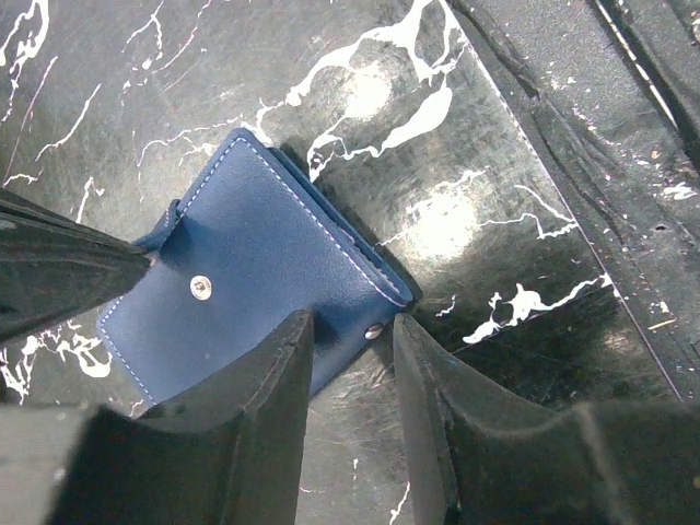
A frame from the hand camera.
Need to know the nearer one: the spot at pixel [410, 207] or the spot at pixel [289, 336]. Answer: the spot at pixel [289, 336]
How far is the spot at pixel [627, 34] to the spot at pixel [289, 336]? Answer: around 4.8 inches
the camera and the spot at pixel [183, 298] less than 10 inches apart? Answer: yes
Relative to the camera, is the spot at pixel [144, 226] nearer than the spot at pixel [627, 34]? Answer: no
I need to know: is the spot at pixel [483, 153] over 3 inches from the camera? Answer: yes
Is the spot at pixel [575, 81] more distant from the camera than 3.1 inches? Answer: yes
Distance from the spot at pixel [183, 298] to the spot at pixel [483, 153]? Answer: around 4.4 inches
